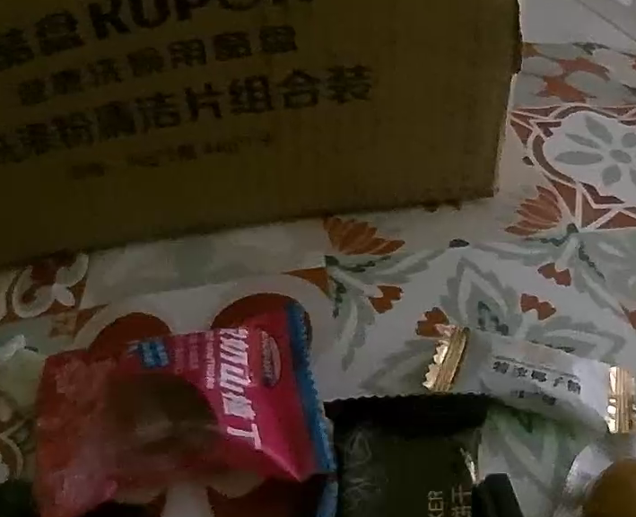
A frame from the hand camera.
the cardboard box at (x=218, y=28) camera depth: 5.9 in
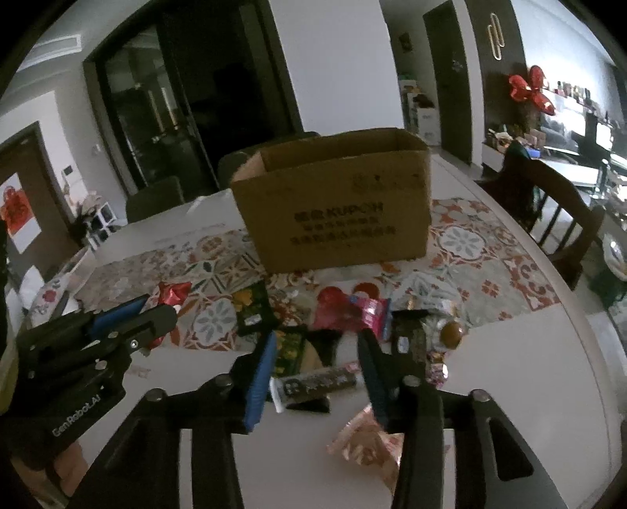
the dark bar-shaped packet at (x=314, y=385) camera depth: 7.6 in
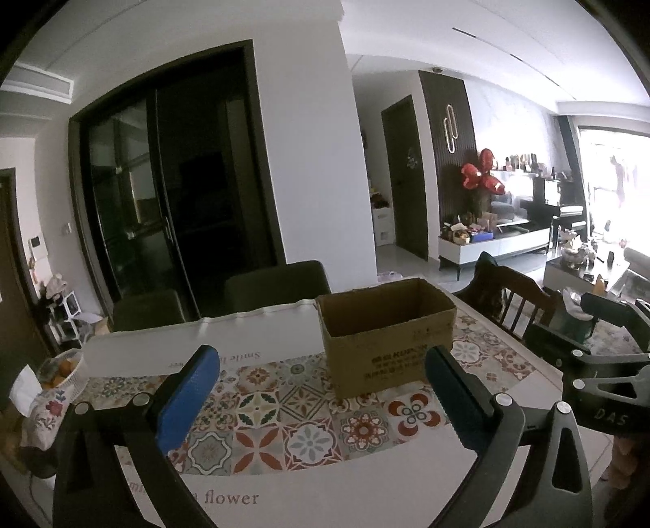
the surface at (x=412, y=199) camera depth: 120.5 in
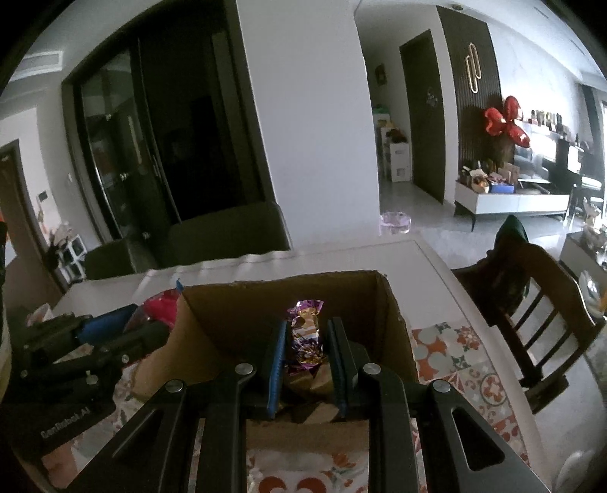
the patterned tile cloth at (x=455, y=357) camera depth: 10.5 in
